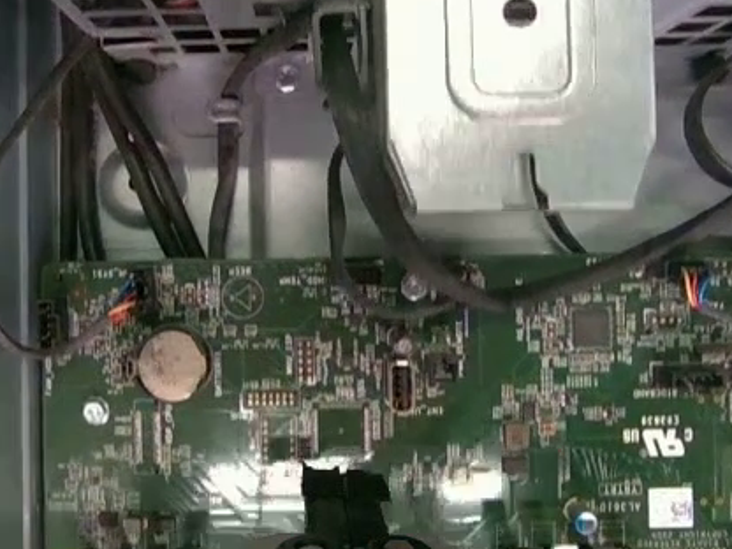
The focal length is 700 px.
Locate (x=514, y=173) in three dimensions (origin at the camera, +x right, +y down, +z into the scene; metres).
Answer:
(0.027, -0.018, 0.128)

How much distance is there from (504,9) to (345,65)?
0.106ft

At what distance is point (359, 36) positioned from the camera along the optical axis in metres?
0.146

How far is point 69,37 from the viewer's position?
0.196 meters

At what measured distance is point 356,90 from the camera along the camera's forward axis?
0.137 m

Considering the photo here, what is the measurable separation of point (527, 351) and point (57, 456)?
14.4 cm

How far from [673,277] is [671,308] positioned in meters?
0.018

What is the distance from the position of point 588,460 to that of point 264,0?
16.0 centimetres

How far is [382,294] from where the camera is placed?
21.0 cm

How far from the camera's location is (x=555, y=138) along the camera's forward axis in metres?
0.127

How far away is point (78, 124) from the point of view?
0.214 meters

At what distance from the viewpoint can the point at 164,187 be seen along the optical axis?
0.213m

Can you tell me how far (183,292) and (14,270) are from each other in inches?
1.91

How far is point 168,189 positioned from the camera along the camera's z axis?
0.213m

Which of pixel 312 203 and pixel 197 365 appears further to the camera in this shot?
pixel 312 203

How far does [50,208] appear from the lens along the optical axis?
209mm

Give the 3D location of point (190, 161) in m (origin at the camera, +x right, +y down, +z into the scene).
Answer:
(-0.057, -0.037, 0.221)

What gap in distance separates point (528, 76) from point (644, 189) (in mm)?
119

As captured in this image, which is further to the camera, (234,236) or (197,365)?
(234,236)

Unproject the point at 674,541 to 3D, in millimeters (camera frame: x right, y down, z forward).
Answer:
(91, 79, 220)
